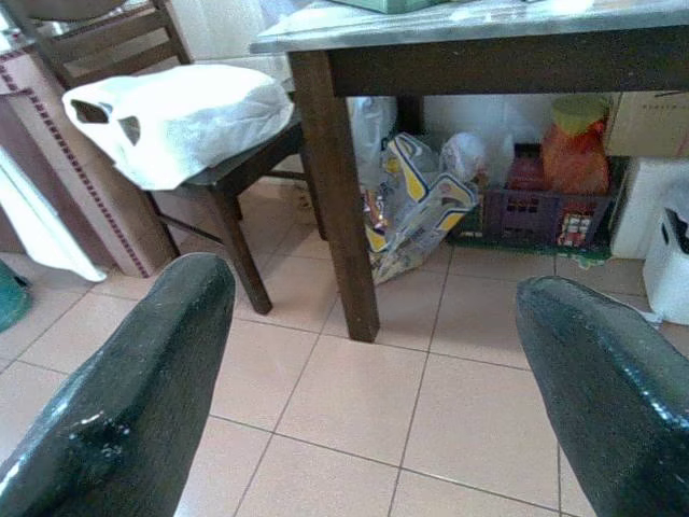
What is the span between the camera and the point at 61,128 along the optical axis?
3.394ft

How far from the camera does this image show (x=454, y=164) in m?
1.10

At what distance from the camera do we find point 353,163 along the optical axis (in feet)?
2.48

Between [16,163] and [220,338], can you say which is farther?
[16,163]

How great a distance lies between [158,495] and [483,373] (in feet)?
3.10

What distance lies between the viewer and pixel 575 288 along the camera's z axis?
0.09 meters

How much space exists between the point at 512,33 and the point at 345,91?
24.7 cm

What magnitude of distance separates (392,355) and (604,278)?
56.3 centimetres

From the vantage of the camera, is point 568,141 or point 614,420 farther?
point 568,141

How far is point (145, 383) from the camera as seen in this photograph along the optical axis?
0.06 m

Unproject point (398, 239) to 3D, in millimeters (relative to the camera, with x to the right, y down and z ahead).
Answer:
(122, -44, 1080)

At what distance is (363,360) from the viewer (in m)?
1.00

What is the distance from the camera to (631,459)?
6.5 centimetres

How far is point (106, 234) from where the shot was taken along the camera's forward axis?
1.24m

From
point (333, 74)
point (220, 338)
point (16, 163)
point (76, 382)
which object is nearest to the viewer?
point (76, 382)

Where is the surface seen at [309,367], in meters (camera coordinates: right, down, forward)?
(-0.091, 0.253, 1.006)

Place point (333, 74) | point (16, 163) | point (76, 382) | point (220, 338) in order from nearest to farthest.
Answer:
point (76, 382), point (220, 338), point (333, 74), point (16, 163)

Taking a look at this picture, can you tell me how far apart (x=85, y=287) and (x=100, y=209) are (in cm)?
31.0

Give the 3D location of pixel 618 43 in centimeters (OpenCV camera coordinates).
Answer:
(30.0, -23.9, 48.8)

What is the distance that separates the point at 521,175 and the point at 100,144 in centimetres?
98.7

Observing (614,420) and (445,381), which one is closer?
(614,420)

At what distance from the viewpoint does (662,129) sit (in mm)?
916

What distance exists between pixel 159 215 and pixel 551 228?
1045mm
